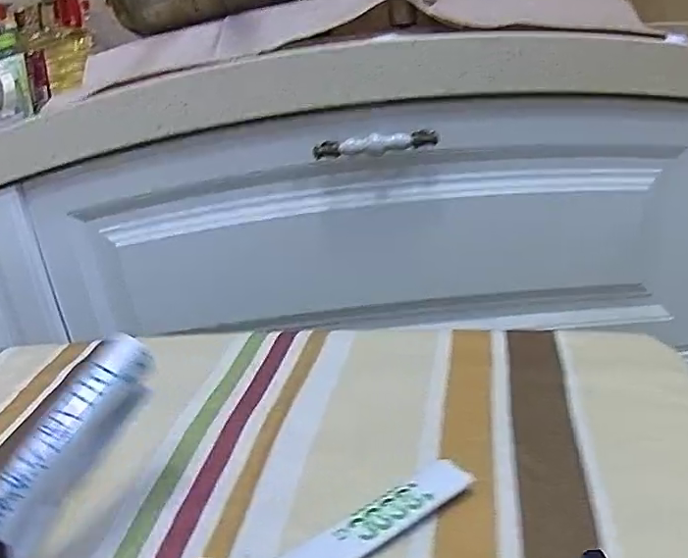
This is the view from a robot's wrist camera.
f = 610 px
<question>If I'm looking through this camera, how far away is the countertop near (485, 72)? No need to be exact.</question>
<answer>21 inches.</answer>
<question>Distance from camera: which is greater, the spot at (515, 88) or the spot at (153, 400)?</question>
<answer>The spot at (515, 88).</answer>
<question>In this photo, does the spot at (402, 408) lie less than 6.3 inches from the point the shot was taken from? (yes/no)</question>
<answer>No.</answer>
